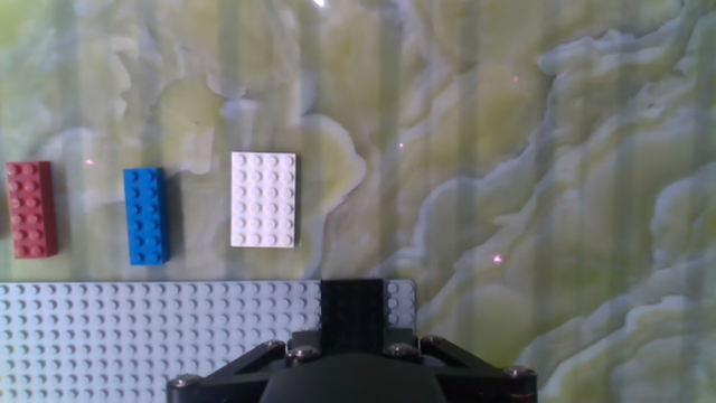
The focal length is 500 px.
The estimated length of the dark red studded plastic brick at pixel (31,209) is 4.7 centimetres.
From the lens, the black plastic brick at pixel (352,314) is about 24.7 centimetres away.
